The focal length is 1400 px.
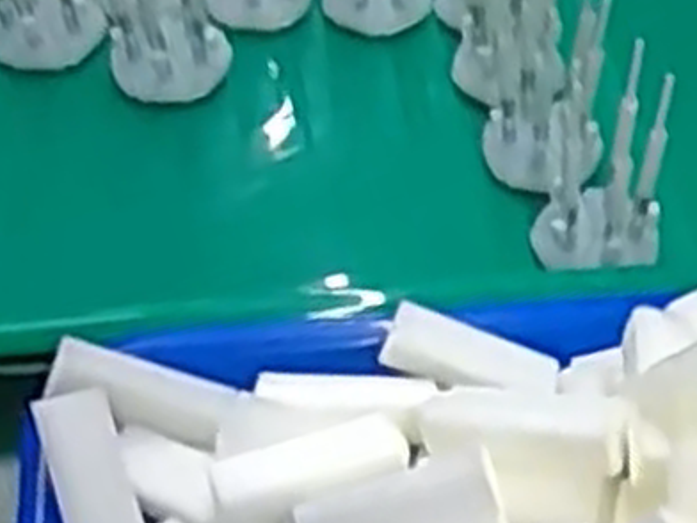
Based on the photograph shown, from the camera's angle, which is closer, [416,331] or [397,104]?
[416,331]

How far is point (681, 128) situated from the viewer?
0.61 meters

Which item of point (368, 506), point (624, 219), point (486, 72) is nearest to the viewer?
point (368, 506)

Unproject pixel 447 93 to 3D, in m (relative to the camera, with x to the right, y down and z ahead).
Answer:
(0.034, -0.059, 0.487)

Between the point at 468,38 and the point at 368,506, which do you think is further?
the point at 468,38

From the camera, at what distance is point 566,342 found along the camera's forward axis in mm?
379

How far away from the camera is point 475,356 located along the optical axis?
36.8cm

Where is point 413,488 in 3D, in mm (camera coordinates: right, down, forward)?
(15, 52, 320)

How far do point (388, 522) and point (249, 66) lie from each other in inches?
8.77

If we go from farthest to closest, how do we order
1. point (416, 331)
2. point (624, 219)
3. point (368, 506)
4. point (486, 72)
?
point (486, 72), point (624, 219), point (416, 331), point (368, 506)

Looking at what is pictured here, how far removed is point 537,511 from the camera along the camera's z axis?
338mm

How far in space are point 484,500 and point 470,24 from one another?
21.1cm

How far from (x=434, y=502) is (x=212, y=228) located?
0.588 feet

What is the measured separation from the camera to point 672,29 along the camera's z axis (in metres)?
0.58

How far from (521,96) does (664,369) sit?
0.525ft

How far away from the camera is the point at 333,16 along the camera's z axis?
0.51 m

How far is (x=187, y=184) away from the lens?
0.48 metres

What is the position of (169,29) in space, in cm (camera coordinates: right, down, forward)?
(-6.1, -8.0, 49.4)

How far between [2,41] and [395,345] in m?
0.20

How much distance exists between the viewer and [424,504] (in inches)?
12.48

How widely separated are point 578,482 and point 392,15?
8.71 inches

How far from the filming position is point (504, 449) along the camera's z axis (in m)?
0.33

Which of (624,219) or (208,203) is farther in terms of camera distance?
(208,203)
